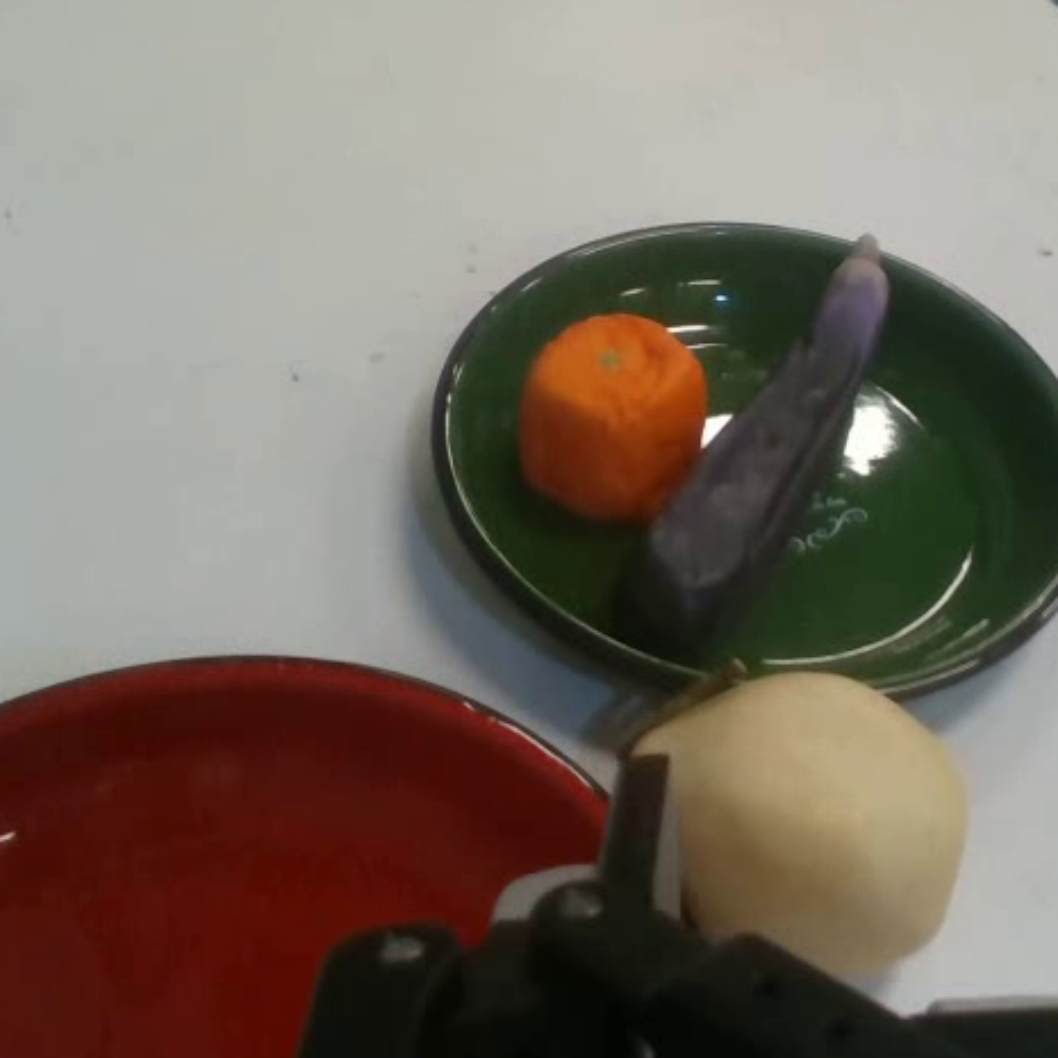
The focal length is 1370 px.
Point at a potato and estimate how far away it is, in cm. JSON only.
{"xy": [813, 813], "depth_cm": 33.5}
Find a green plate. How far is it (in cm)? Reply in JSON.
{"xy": [990, 597], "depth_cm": 46.0}
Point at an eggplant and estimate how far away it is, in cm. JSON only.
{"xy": [751, 474], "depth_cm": 43.9}
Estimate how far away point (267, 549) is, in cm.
44.5
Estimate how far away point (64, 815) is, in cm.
35.9
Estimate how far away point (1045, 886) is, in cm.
40.1
